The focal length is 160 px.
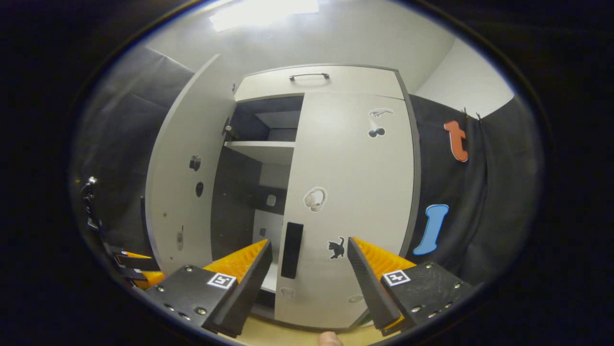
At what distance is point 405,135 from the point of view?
0.280 m

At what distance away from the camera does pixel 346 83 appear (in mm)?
334

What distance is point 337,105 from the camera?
0.325 metres

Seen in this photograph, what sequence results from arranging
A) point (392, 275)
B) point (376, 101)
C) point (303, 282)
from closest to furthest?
point (392, 275)
point (303, 282)
point (376, 101)

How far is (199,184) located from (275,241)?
476mm

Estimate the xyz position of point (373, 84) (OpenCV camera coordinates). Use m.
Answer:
(0.175, -0.277, 0.317)

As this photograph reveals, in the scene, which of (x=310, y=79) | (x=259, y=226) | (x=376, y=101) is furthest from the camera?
(x=259, y=226)

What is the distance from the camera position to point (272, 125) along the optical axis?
2.020ft

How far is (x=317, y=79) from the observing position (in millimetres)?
354

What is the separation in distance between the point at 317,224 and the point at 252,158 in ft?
1.368

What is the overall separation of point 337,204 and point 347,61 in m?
1.736

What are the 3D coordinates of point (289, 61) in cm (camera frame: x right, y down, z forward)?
(-19.6, -138.7, 121.0)

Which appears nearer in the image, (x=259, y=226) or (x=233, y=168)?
(x=233, y=168)

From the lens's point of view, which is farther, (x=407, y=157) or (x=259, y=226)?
(x=259, y=226)

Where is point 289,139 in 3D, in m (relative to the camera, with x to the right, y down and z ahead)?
(-0.083, -0.184, 0.657)

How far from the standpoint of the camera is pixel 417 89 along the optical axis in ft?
4.233

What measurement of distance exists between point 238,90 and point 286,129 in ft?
0.985

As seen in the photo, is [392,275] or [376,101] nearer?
[392,275]

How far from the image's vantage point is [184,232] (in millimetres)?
253

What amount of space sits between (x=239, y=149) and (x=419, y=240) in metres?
0.924

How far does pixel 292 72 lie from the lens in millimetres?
378

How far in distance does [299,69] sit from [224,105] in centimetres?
26.1

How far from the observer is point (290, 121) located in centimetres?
56.1
